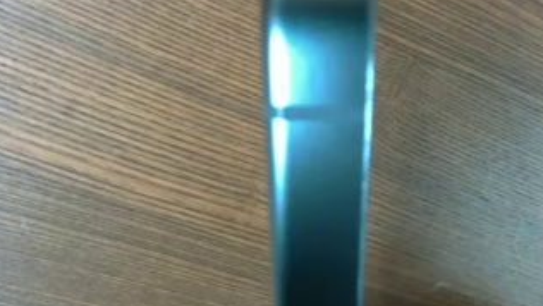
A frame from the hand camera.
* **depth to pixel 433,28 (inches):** 8.9
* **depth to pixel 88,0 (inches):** 8.2
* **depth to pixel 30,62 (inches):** 8.4
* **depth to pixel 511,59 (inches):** 9.3
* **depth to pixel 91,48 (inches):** 8.4
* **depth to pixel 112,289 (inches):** 9.5
